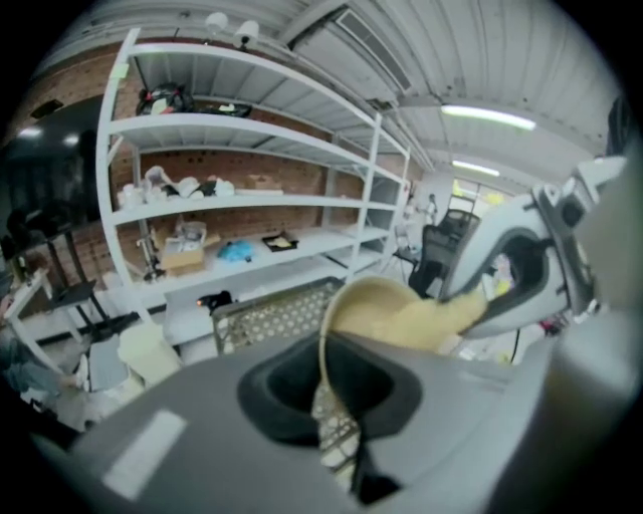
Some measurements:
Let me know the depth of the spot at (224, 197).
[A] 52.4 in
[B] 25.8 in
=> B
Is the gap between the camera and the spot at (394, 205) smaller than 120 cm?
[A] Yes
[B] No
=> B
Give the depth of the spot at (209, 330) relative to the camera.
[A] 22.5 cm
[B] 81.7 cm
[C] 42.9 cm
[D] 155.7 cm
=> B
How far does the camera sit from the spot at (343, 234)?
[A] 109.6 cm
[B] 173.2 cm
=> B
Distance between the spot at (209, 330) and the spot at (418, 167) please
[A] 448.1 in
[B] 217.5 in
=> B
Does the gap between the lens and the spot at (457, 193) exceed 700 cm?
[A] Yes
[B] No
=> B
